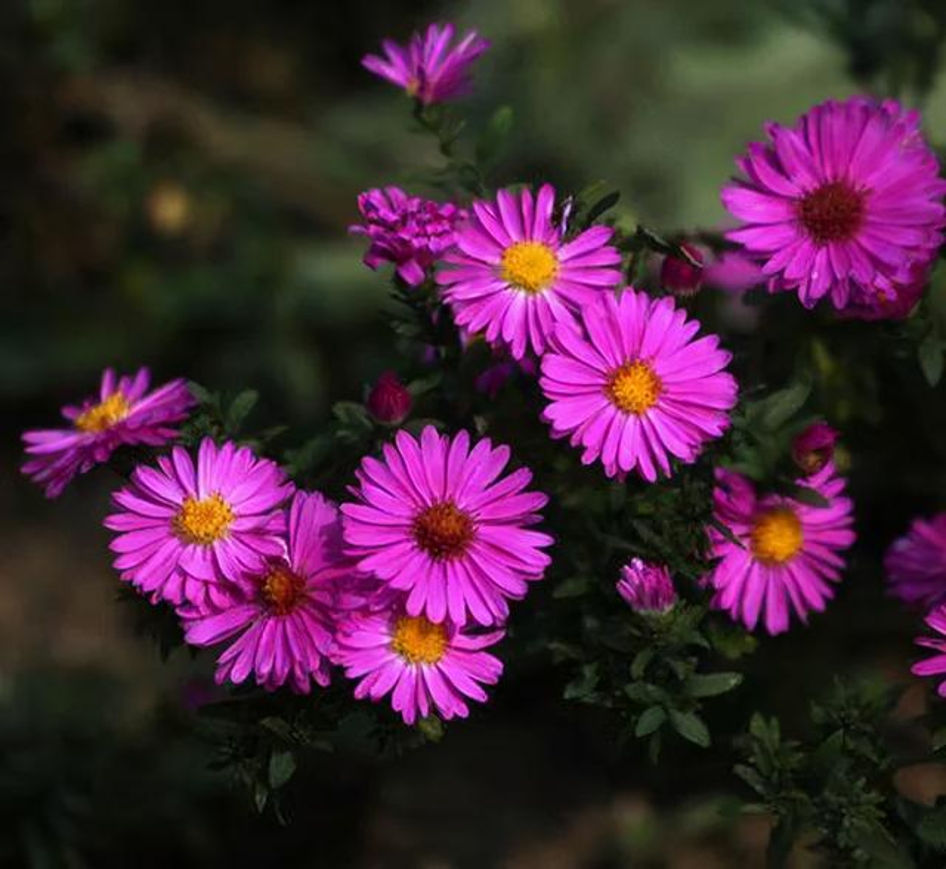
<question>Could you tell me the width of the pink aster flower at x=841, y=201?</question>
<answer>3.8 centimetres or so.</answer>
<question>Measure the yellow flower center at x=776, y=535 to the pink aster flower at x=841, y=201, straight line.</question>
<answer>It's about 6.6 centimetres.</answer>
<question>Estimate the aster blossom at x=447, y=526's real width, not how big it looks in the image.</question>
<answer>Best guess: 3.5 centimetres.</answer>
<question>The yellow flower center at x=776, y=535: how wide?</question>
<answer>It's about 1.0 centimetres across.</answer>
